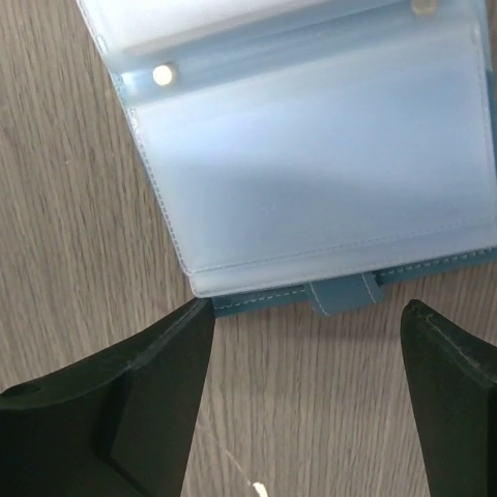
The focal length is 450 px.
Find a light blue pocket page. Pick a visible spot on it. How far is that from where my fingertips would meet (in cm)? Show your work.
Where the fingertips would meet: at (303, 308), depth ≈ 14.9 cm
Light blue pocket page: at (310, 104), depth ≈ 11.6 cm
Ahead = object depth − fingertip depth = 11.6 − 14.9 = -3.3 cm
Right of the fingertips ≈ 0.2 cm
Down from the fingertips ≈ -5.7 cm
Distance = √(ahead² + right² + down²) = √((-3.3)² + 0.2² + (-5.7)²) = 6.6 cm
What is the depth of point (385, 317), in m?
0.16
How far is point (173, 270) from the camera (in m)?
0.16
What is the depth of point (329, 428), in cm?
18.4
